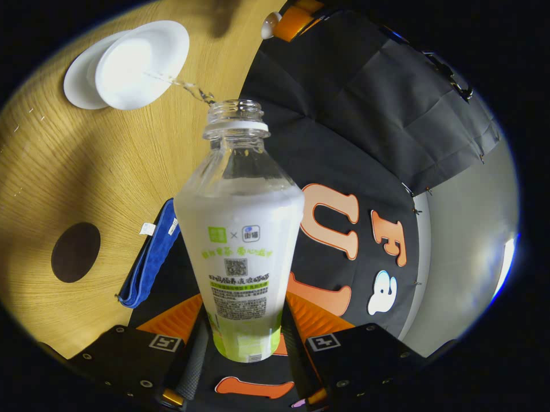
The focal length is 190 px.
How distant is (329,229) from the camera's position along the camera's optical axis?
59.5 centimetres

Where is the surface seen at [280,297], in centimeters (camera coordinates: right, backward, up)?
(0.5, -9.3, -5.9)

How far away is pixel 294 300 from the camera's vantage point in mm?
116

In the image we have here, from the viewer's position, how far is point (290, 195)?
0.240 feet

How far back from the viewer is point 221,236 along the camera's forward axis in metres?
0.066

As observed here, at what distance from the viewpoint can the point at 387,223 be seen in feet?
2.506

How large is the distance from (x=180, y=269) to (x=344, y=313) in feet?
1.781

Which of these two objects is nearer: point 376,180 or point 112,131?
point 112,131

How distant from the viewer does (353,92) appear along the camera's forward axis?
25.87 inches

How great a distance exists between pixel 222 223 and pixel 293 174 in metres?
0.618

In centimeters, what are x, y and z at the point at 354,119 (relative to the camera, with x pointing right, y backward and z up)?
(39.2, -71.9, 45.6)

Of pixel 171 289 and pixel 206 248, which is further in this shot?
pixel 171 289

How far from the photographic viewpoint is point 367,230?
680 mm

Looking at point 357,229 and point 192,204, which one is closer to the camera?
point 192,204

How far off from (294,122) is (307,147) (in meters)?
0.138

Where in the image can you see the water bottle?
(239, 246)

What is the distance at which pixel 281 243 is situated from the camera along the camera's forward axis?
0.076m
